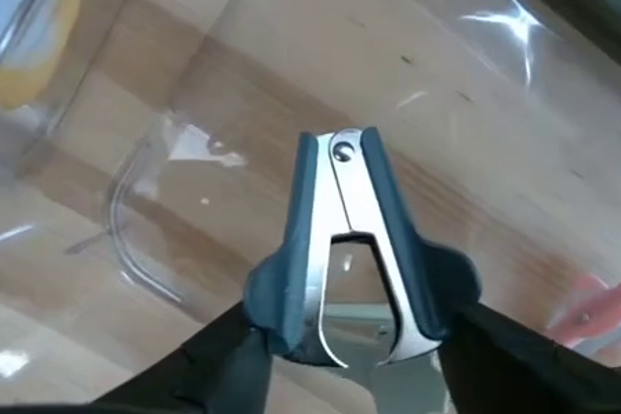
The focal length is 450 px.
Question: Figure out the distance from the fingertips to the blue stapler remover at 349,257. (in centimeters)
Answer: 2cm

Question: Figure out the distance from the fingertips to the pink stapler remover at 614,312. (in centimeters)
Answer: 10cm

